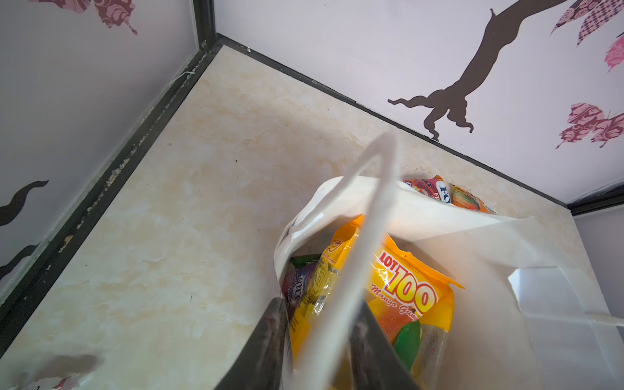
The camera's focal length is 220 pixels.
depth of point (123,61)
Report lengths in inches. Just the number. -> 13.1
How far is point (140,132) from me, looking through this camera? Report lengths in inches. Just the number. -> 15.7
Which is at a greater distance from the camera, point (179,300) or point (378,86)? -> point (378,86)
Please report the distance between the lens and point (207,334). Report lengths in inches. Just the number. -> 11.1
